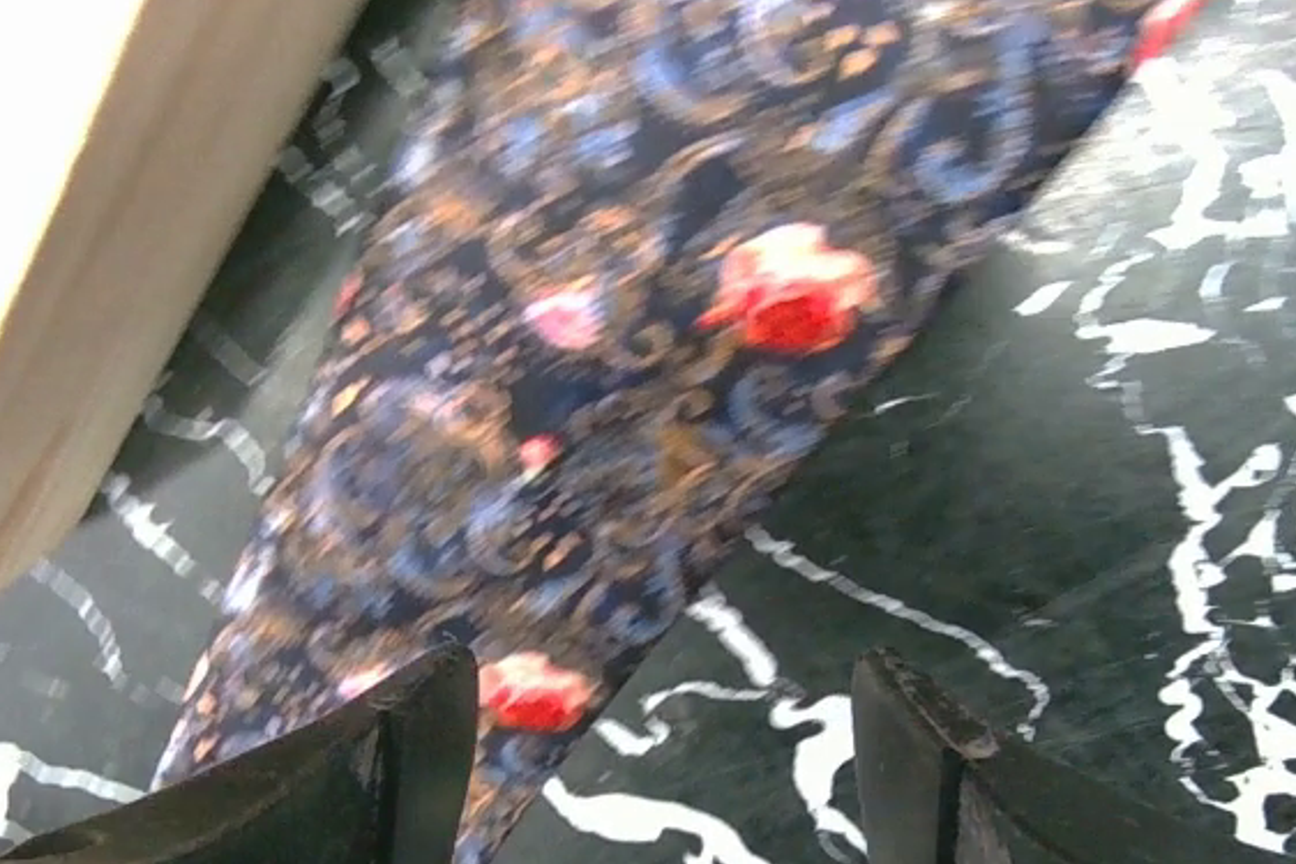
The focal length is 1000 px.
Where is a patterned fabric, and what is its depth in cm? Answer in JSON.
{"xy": [713, 167], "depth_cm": 13.5}
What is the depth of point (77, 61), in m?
0.089
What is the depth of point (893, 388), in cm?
14.7
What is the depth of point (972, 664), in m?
0.171
